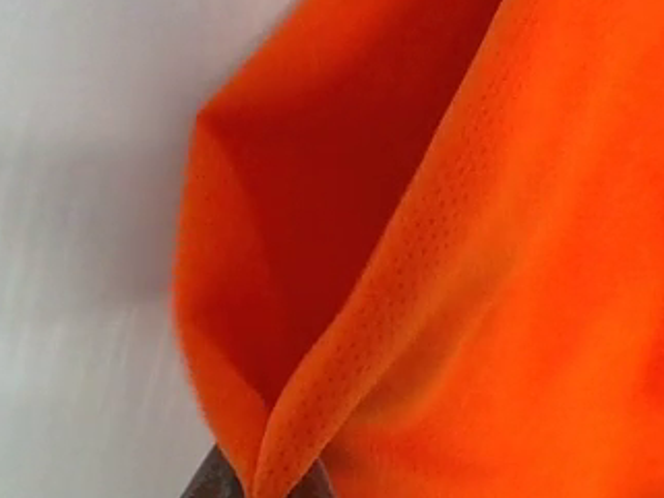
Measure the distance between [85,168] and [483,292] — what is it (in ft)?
0.271

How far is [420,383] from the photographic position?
0.191 m

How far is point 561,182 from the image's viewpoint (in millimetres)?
189

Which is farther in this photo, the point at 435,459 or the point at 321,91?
the point at 435,459

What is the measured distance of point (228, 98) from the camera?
0.163m

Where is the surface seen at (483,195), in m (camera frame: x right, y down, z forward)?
(0.028, -0.010, 0.170)

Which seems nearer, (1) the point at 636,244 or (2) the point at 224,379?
(2) the point at 224,379

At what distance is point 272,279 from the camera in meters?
0.171

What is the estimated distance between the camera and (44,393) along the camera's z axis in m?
0.173

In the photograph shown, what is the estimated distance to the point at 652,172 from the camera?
8.13 inches

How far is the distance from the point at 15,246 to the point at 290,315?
0.052 m

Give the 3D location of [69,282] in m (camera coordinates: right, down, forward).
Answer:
(-0.049, 0.006, 0.166)

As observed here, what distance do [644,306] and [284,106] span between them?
108mm

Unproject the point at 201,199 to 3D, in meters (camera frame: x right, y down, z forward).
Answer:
(-0.024, -0.009, 0.165)

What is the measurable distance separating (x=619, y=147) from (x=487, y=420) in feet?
0.223

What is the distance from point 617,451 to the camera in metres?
0.238

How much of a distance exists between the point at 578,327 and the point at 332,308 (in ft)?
0.222

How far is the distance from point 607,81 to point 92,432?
0.421ft

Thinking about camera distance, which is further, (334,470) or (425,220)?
(334,470)

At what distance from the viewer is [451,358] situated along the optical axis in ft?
0.627

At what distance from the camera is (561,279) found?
0.663 feet

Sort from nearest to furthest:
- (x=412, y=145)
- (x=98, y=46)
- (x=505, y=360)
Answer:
(x=98, y=46) < (x=412, y=145) < (x=505, y=360)

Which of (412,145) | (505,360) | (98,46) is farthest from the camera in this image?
(505,360)
